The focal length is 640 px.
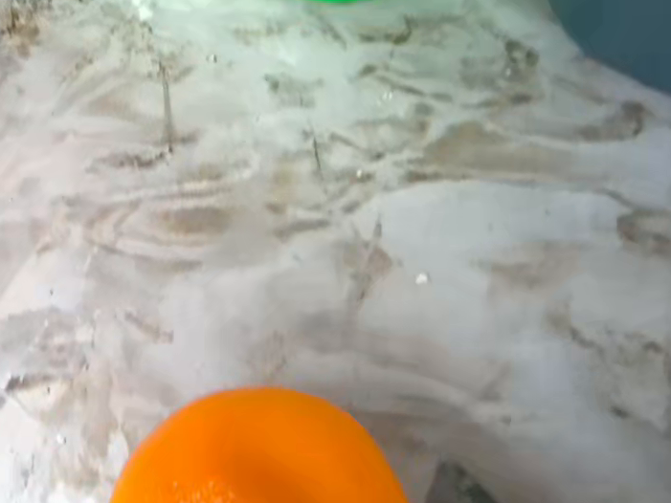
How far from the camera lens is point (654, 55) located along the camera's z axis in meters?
0.207

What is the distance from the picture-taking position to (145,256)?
0.213m

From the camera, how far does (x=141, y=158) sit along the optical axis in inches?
8.77

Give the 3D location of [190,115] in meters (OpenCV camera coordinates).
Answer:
(-0.052, -0.046, 0.227)

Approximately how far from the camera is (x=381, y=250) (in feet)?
0.703

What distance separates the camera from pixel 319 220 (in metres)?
0.216

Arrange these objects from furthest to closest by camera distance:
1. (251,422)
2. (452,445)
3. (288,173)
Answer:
(288,173)
(452,445)
(251,422)

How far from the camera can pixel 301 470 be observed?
0.151 m

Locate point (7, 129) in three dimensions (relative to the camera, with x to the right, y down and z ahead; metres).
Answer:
(-0.126, -0.043, 0.226)

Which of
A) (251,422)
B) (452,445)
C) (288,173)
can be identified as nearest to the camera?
(251,422)

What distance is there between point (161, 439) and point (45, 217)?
0.102 m

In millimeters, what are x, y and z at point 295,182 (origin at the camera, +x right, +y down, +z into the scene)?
(-14, -22, 220)

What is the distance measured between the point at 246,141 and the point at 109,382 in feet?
0.289

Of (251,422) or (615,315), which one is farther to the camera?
(615,315)

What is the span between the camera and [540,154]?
0.223 meters

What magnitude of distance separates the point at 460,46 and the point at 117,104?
0.406 feet

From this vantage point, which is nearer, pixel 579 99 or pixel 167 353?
pixel 167 353

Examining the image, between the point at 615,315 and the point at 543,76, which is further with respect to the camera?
the point at 543,76

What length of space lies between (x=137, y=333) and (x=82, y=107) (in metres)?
0.085

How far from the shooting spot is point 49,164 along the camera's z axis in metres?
0.222

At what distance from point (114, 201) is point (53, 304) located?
0.129ft

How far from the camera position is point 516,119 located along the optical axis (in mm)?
226
